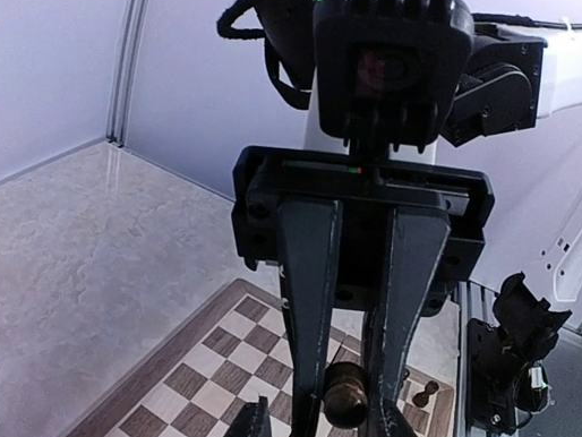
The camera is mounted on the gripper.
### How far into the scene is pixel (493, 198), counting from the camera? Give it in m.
Its depth is about 0.14 m.

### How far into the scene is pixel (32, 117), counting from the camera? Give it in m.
Its depth is about 0.55 m.

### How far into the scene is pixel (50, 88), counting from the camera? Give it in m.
Its depth is about 0.56 m.

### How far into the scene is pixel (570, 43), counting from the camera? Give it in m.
Its depth is about 0.20 m.

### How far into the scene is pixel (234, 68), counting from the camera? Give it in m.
Its depth is about 0.65 m.

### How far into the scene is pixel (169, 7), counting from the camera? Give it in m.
Its depth is about 0.64 m.

